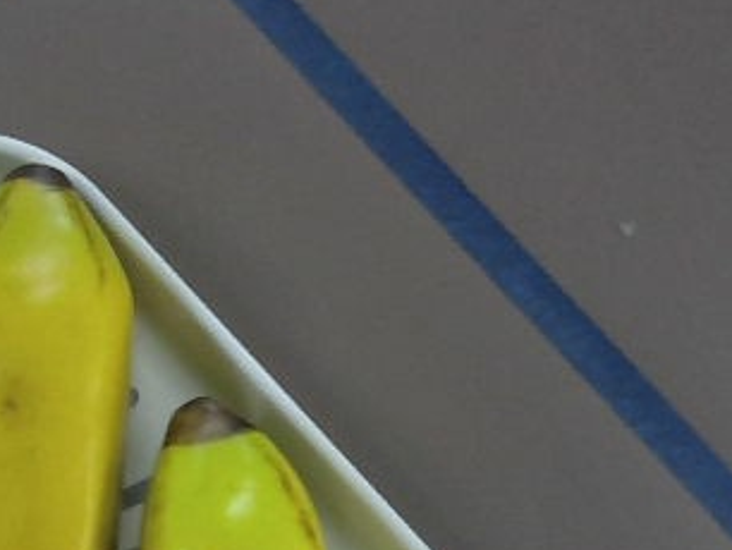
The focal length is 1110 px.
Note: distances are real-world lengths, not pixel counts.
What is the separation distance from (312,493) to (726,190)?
4.45 inches

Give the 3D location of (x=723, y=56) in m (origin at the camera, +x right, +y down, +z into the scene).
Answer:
(0.078, -0.048, 0.253)

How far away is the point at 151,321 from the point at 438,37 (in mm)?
87

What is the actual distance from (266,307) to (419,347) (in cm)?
3.3

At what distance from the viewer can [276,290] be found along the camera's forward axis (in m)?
0.231

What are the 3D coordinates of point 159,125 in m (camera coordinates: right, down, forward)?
(-0.043, -0.031, 0.231)

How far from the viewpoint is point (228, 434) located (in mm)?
199

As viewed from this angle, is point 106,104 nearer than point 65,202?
No

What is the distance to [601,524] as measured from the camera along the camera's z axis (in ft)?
0.778

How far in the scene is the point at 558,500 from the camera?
0.775ft

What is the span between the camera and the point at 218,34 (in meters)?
0.235

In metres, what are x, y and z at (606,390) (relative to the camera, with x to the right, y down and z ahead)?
(0.051, 0.025, 0.241)

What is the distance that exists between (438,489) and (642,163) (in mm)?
83

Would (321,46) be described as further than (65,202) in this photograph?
Yes

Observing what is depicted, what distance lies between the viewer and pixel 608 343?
0.242 meters

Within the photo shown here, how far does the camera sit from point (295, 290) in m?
0.232

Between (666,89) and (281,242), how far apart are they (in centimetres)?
9.1

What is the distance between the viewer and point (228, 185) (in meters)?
0.232

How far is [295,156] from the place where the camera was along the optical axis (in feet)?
0.774

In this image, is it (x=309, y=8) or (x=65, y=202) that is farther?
(x=309, y=8)

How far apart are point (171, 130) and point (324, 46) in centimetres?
3.7
